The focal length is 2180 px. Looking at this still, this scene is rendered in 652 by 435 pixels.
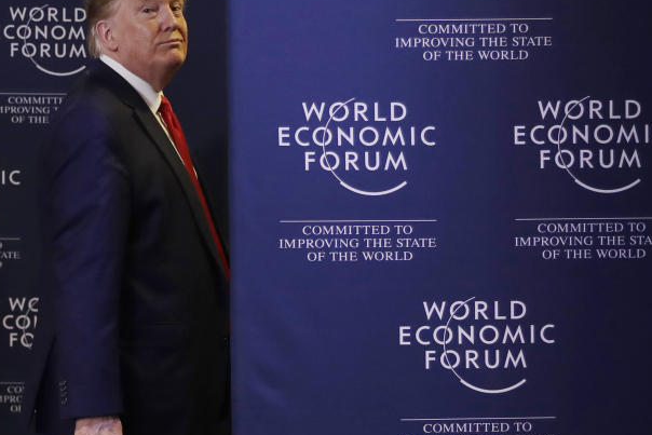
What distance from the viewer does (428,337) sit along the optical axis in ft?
13.6

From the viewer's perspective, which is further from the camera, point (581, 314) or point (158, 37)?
point (158, 37)

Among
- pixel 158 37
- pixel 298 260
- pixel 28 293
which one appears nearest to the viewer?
pixel 298 260

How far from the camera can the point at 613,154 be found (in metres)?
4.14

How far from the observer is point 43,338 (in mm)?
4961

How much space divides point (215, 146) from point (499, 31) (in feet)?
8.61

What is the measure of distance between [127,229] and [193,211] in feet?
1.06

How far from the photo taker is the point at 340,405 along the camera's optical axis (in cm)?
414

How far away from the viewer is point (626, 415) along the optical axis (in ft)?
13.7

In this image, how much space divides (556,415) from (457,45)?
0.74 meters

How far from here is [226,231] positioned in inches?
275

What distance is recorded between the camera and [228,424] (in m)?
6.98

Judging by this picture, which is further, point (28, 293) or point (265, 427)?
point (28, 293)

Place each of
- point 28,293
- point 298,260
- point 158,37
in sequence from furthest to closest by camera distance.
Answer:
1. point 28,293
2. point 158,37
3. point 298,260

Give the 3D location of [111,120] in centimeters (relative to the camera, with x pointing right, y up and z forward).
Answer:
(-47, 22, 484)

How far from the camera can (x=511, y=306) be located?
416 centimetres

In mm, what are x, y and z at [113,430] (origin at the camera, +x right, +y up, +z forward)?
(-456, -458, 4705)

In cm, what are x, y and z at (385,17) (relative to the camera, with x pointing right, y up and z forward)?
(11, 37, 407)

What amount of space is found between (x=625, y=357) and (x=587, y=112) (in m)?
0.48

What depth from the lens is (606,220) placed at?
4.15m

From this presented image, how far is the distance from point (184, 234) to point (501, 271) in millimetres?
1069

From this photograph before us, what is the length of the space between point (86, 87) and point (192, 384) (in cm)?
73
